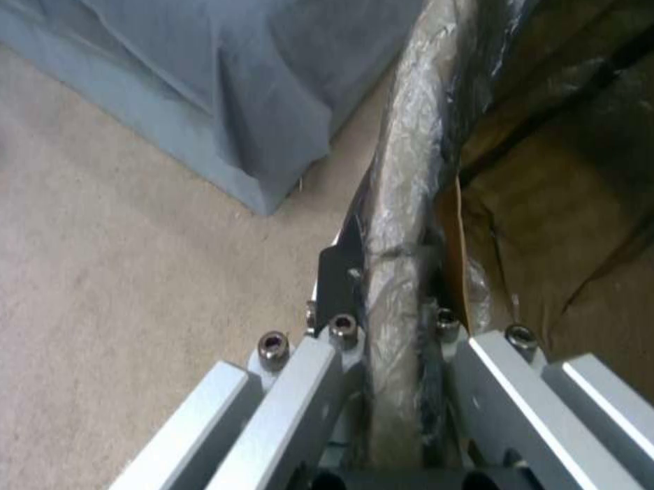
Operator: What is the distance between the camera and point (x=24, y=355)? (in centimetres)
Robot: 53.3 cm
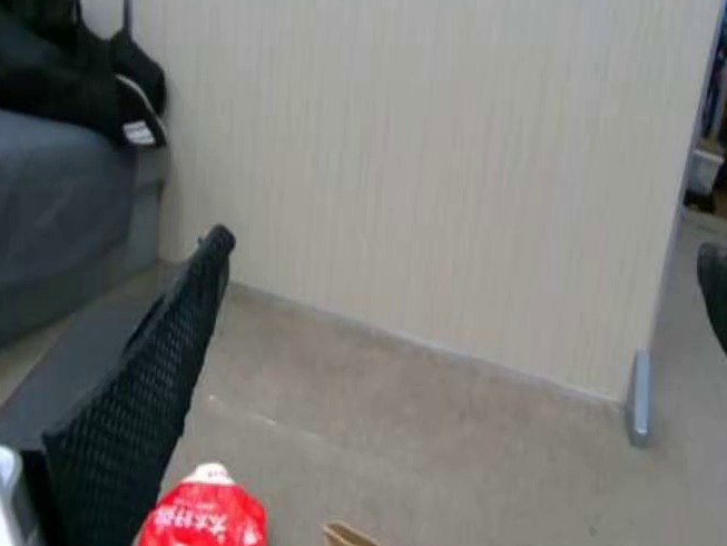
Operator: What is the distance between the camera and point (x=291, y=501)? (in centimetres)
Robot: 82.5 cm
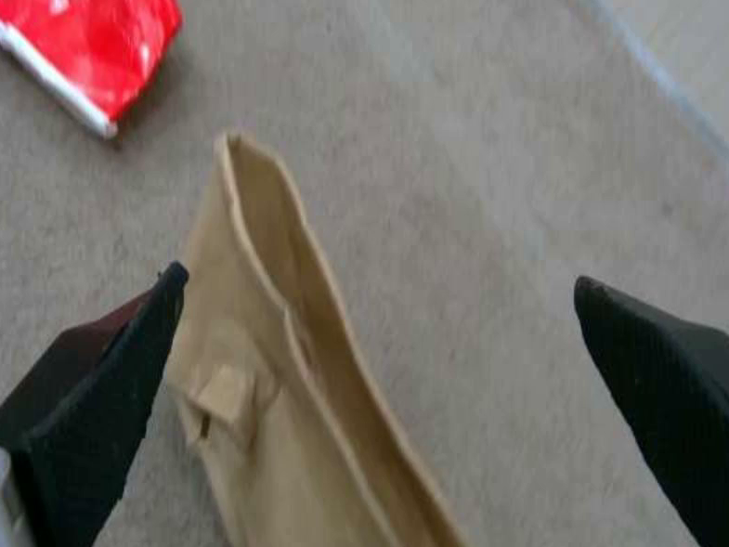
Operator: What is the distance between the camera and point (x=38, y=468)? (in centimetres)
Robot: 6.1 cm
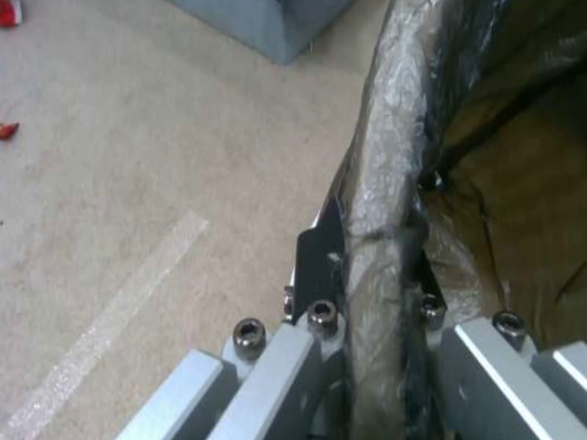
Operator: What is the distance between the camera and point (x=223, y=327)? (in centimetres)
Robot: 52.1 cm
